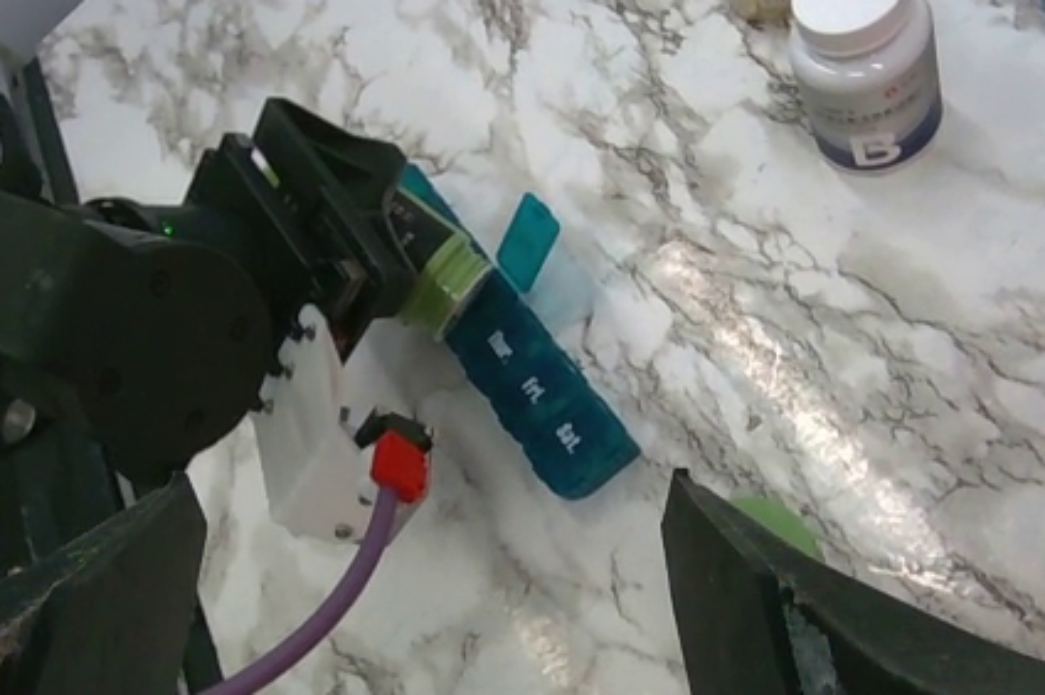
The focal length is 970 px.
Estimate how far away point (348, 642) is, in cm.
44.2
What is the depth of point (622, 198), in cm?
45.6
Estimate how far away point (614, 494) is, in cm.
40.6
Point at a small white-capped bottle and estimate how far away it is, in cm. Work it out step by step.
Pixel: (861, 45)
Opposite edges: (791, 67), (935, 49)
Size in the image = sqrt((935 - 791)^2 + (67 - 49)^2) = 145 px
Physical size ≈ 4.9 cm
Distance from the camera = focal length * physical size / size in the image = 970 * 4.9 / 145 = 32.8 cm
